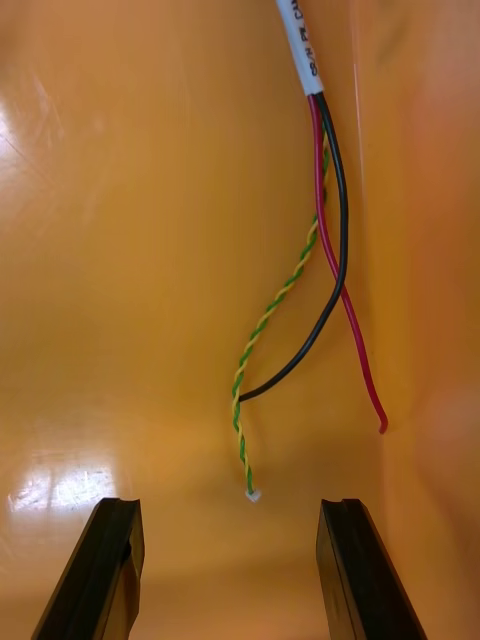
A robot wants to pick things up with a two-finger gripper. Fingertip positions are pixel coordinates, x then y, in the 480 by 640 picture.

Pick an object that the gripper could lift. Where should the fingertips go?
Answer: [[205, 455], [282, 440]]

